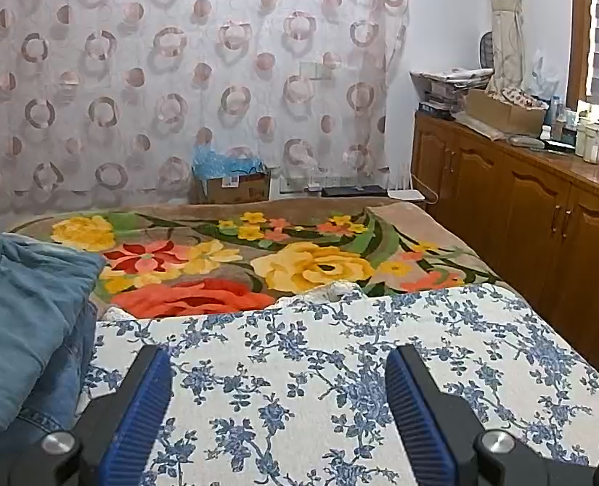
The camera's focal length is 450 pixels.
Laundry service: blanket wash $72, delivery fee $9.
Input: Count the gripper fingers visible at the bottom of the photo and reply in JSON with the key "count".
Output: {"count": 2}
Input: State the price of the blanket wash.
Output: The blanket wash costs $72.
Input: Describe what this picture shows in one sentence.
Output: A bedroom is seen from behind a gripper, with floral bedding, folded blue fabric on the left, a patterned curtain at the back and a wooden cabinet on the right.
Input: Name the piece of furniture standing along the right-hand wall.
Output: It is a wooden cabinet with panelled doors.
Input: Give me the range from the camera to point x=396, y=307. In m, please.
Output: 0.54 meters
